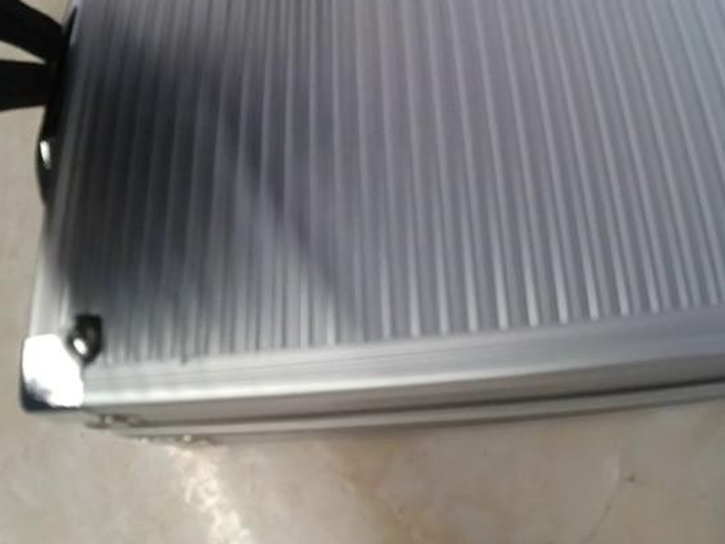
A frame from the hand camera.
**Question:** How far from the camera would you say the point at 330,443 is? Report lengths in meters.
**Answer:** 0.174 meters.

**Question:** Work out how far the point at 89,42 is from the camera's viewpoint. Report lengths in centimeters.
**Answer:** 15.5 centimeters.

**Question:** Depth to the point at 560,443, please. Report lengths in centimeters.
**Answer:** 16.0 centimeters.

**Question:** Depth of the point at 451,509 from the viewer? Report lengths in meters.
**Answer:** 0.161 meters.

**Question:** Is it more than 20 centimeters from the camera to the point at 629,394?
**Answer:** Nope.

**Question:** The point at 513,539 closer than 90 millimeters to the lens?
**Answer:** Nope.

